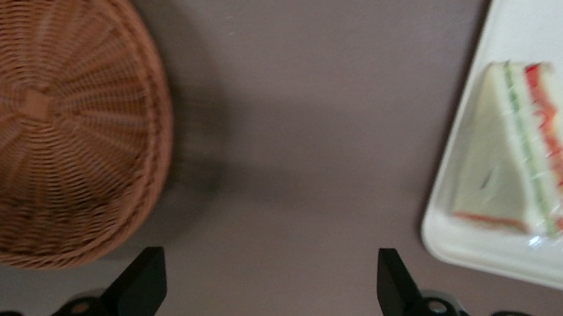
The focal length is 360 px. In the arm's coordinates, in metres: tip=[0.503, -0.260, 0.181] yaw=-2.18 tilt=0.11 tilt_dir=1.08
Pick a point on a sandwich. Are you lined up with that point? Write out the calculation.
Sandwich: pixel (518, 152)
Where the gripper would land: (308, 159)
Gap right in the image ≈ 0.152 m
Gap up in the image ≈ 0.025 m
Image right, in the arm's axes = (cos(yaw), sin(yaw)) = (cos(-2.18), sin(-2.18)) = (-0.572, -0.820)
Image up, in the arm's axes = (-sin(yaw), cos(yaw)) = (0.820, -0.572)
Move = gap right × image right + gap up × image up = 0.152 × (-0.572, -0.820) + 0.025 × (0.820, -0.572) = (-0.066, -0.139) m
Goal = tip + move = (0.503, -0.260) + (-0.066, -0.139) = (0.437, -0.399) m
Distance to move = √((-0.066)² + (-0.139)²) = 0.154 m
Lined up (within 0.02 m)? 0.154 ≥ 0.02, so no
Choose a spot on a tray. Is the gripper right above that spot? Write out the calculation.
Tray: pixel (550, 12)
Where the gripper would land: (308, 159)
Gap right in the image ≈ 0.200 m
Gap up in the image ≈ 0.127 m
Image right, in the arm's axes = (cos(yaw), sin(yaw)) = (cos(-2.18), sin(-2.18)) = (-0.572, -0.820)
Image up, in the arm's axes = (-sin(yaw), cos(yaw)) = (0.820, -0.572)
Move = gap right × image right + gap up × image up = 0.200 × (-0.572, -0.820) + 0.127 × (0.820, -0.572) = (-0.010, -0.237) m
Goal = tip + move = (0.503, -0.260) + (-0.010, -0.237) = (0.493, -0.497) m
Distance to move = √((-0.010)² + (-0.237)²) = 0.237 m
Lined up (within 0.02 m)? 0.237 ≥ 0.02, so no
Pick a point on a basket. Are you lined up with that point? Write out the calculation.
Basket: pixel (66, 161)
Where the gripper would land: (308, 159)
Gap right in the image ≈ -0.231 m
Gap up in the image ≈ -0.001 m
Image right, in the arm's axes = (cos(yaw), sin(yaw)) = (cos(-2.18), sin(-2.18)) = (-0.572, -0.820)
Image up, in the arm's axes = (-sin(yaw), cos(yaw)) = (0.820, -0.572)
Move = gap right × image right + gap up × image up = -0.231 × (-0.572, -0.820) + (-0.001) × (0.820, -0.572) = (0.131, 0.190) m
Goal = tip + move = (0.503, -0.260) + (0.131, 0.190) = (0.634, -0.070) m
Distance to move = √(0.131² + 0.190²) = 0.231 m
Lined up (within 0.02 m)? 0.231 ≥ 0.02, so no
